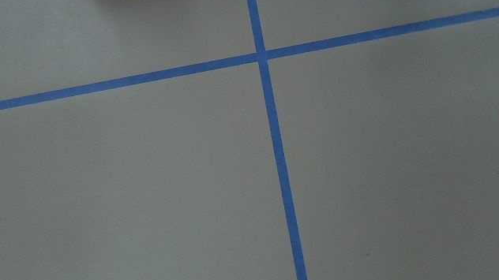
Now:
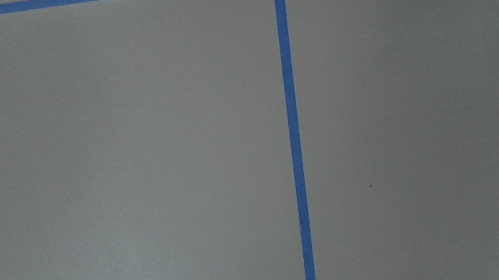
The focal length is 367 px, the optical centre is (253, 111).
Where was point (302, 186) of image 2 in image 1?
[301, 258]
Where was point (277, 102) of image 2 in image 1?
[270, 175]
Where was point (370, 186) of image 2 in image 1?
[368, 254]
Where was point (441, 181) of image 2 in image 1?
[436, 245]
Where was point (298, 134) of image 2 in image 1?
[293, 206]
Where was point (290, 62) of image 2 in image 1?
[279, 137]
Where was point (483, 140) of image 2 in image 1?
[471, 202]
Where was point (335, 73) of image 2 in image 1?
[323, 145]
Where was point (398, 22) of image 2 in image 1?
[376, 95]
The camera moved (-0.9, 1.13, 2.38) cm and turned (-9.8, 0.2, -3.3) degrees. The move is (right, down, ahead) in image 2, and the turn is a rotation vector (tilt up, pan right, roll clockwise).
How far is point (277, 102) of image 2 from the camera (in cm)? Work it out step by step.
Same point in image 1: (270, 175)
Lens distortion: small
Corrected for the turn = (270, 175) rotated by (9.8, -0.2, 3.3) degrees = (267, 112)
Disparity in x = 267 - 277 = -10 px
Pixels from centre = 267 - 253 = 14 px
Depth = (focal length * move right - pixels from centre * move ahead) / disparity = (367 * (-0.9) - 14 * 2.38) / (-10) = (-330.3 - 33.32) / (-10) = -363.62 / (-10) = 36.4 cm
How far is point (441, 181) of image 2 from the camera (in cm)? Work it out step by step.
Same point in image 1: (436, 245)
Lens distortion: small
Corrected for the turn = (436, 245) rotated by (9.8, -0.2, 3.3) degrees = (420, 187)
Disparity in x = 420 - 441 = -21 px
Pixels from centre = 420 - 253 = 167 px
Depth = (focal length * move right - pixels from centre * move ahead) / disparity = (367 * (-0.9) - 167 * 2.38) / (-21) = (-330.3 - 397.46) / (-21) = -727.76 / (-21) = 34.7 cm
